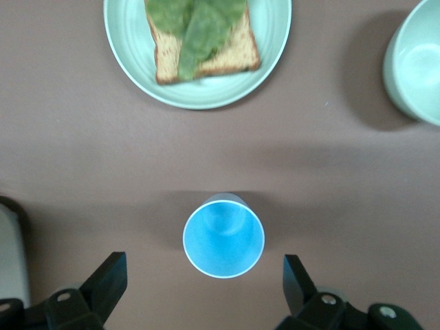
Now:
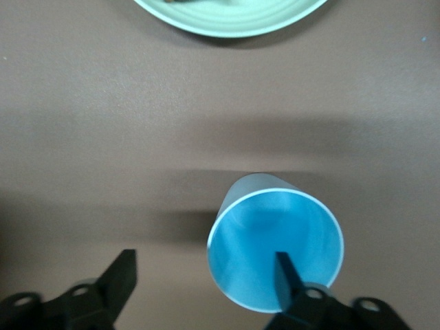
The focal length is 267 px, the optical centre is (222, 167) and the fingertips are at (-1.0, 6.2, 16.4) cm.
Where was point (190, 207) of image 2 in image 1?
[178, 217]
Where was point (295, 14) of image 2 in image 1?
[241, 91]
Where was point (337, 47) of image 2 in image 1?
[271, 109]
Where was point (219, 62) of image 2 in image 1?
[195, 121]
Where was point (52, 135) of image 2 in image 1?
[84, 168]
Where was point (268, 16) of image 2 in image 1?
[224, 93]
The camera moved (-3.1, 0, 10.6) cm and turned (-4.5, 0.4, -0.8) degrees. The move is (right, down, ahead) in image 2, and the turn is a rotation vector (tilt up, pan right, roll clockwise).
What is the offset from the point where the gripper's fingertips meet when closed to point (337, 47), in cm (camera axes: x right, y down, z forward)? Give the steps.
Match in image 1: (271, 109)
Lens distortion: small
With the camera's turn undone = (271, 109) rotated by (4.5, -0.4, 0.8) degrees = (271, 87)
Parallax in x = 271 - 337 = -66 px
Pixels from centre = 271 - 222 = 49 px
Depth = (focal length * move right - pixels from centre * move ahead) / parallax = (267 * (-3.1) - 49 * 10.6) / (-66) = (-827.7 - 519.4) / (-66) = -1347.1 / (-66) = 20.4 cm
Right of the camera ≈ 9.0 cm
Down from the camera ≈ -9.3 cm
From the fingertips = (right, down, depth) - fingertips = (9.0, -9.3, 20.4) - (-1.0, 6.2, 16.4) = (10.0, -15.5, 4.0) cm
Between the fingers? no
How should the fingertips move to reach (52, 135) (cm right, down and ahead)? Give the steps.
Match in image 1: (84, 168)
Lens distortion: small
With the camera's turn undone = (84, 168) rotated by (4.5, -0.4, 0.8) degrees = (81, 145)
Parallax in x = 81 - 52 = 29 px
Pixels from centre = 81 - 222 = -141 px
Depth = (focal length * move right - pixels from centre * move ahead) / parallax = (267 * (-3.1) - (-141) * 10.6) / 29 = (-827.7 - (-1494.6)) / 29 = 666.9 / 29 = 23.0 cm
Right of the camera = (x - centre x) * depth / focal length = (52 - 222) * 23.0 / 267 = -14.6 cm
Down from the camera = (y - centre y) * depth / focal length = (135 - 167) * 23.0 / 267 = -2.8 cm
From the fingertips = (right, down, depth) - fingertips = (-14.6, -2.8, 23.0) - (-1.0, 6.2, 16.4) = (-13.6, -9.0, 6.6) cm
Between the fingers? no
